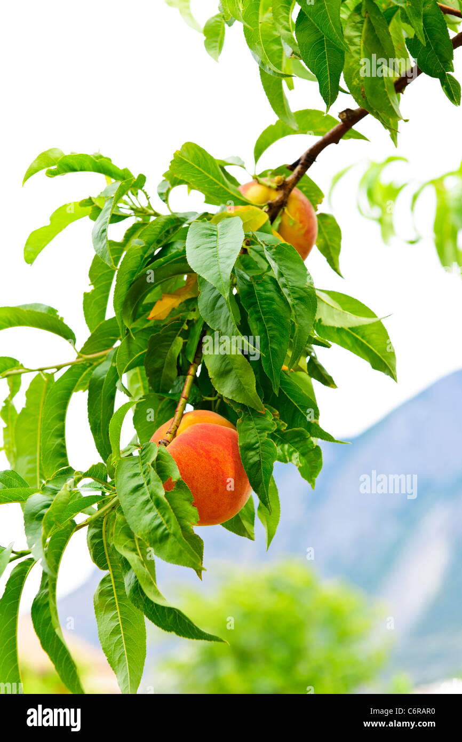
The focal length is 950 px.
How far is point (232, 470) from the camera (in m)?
0.652
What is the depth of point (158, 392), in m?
0.719
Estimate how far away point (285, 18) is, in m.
0.654
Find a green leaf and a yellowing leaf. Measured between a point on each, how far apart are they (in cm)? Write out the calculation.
Green leaf: pixel (120, 625), depth ≈ 62.2 cm
Yellowing leaf: pixel (245, 216), depth ≈ 71.6 cm
Offset in the image plane ≈ 29.4 cm
Depth offset = 71.6 - 62.2 = 9.4 cm
Distance = √(offset in the image plane² + depth offset²) = √(29.4² + 9.4²) = 30.9 cm
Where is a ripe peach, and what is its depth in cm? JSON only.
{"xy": [209, 464], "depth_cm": 64.0}
